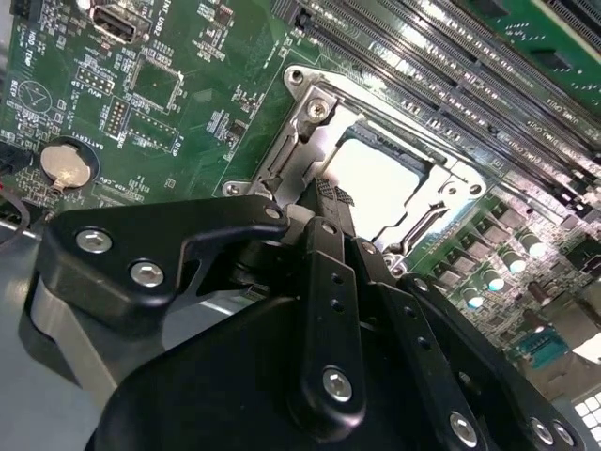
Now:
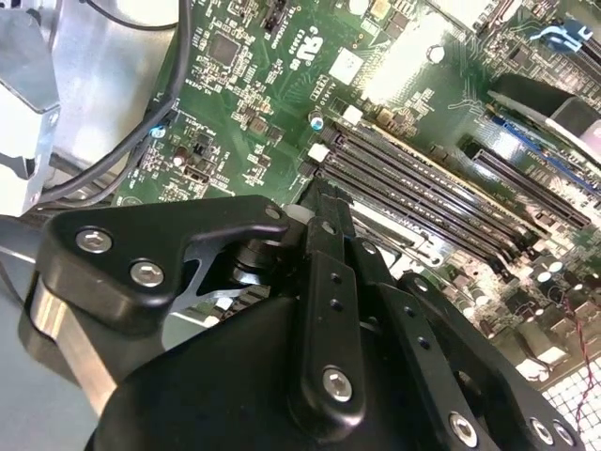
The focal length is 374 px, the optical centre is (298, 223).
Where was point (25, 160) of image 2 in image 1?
out of view
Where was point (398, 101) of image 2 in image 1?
out of view
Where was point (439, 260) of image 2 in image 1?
[481, 188]
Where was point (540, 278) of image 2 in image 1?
out of view
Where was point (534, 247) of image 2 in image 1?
out of view
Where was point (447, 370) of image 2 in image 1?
on the gripper
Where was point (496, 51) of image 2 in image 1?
out of view
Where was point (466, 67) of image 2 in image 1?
out of view
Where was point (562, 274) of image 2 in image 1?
out of view
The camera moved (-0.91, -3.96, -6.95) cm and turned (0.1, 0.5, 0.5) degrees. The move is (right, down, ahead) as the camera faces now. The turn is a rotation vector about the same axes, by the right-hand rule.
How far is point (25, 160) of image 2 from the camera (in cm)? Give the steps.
In image 1: out of view, so can't triangulate
Depth ≈ 11.2 cm
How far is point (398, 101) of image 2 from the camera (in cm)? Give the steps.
In image 1: out of view, so can't triangulate
Depth ≈ 18.4 cm
